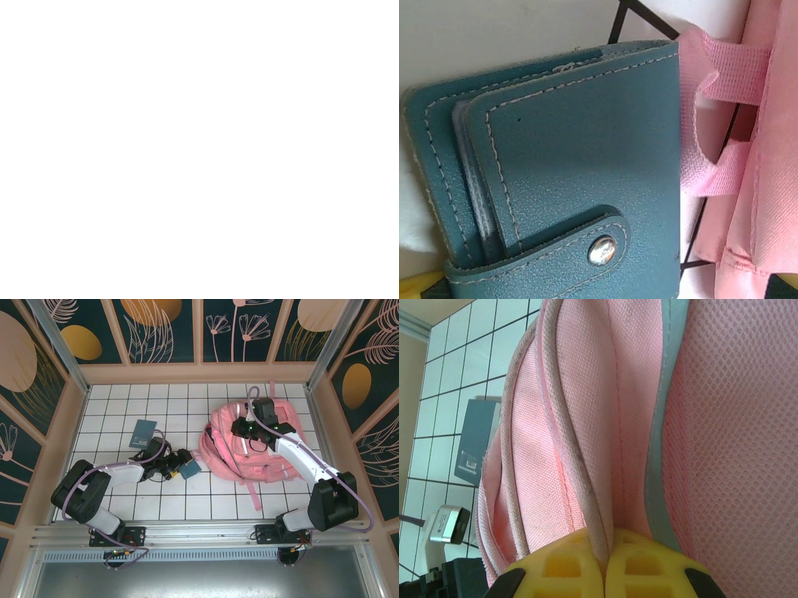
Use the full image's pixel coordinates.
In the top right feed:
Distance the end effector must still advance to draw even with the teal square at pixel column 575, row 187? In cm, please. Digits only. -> 1.0
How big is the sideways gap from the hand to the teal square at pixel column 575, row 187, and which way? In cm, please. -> left by 1.0
